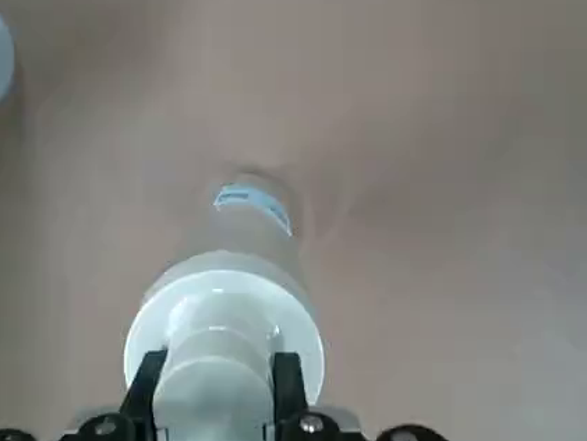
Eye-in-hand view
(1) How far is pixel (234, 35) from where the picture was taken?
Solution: 14.1 in
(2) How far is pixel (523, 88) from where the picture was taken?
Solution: 14.9 in
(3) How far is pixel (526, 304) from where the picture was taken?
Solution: 15.9 in
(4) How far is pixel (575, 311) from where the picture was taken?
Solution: 16.0 in
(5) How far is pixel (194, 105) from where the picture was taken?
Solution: 14.3 in
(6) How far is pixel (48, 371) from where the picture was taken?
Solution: 15.2 in
